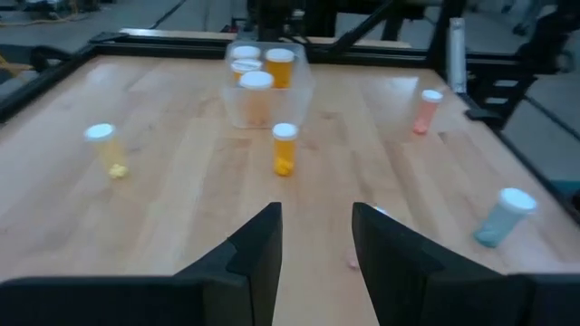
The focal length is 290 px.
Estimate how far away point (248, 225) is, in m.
0.09
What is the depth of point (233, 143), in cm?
40.0
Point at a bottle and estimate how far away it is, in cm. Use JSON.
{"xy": [517, 205], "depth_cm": 25.4}
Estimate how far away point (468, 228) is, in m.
0.31
